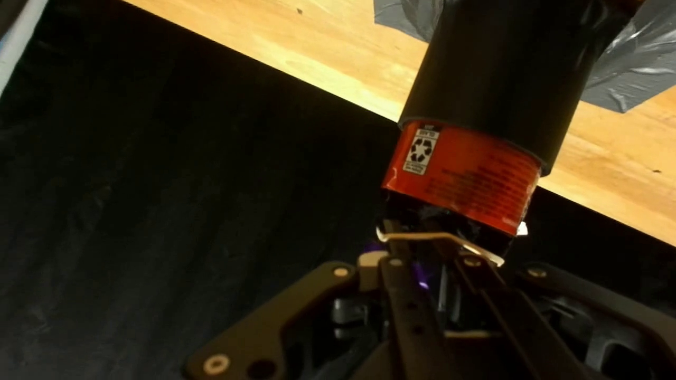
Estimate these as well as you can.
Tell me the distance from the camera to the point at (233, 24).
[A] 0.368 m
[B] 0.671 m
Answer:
A
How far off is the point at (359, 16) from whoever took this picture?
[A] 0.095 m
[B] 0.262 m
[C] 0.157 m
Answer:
B
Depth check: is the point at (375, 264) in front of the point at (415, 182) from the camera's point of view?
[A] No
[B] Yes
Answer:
B
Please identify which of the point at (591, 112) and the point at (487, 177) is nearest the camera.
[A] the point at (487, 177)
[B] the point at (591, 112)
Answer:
A
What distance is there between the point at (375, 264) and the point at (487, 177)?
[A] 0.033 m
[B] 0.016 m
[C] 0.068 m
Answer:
C
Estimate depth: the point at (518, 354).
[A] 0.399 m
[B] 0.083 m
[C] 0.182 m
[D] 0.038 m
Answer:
B
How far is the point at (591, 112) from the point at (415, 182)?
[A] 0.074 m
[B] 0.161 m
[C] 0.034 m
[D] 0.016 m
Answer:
B
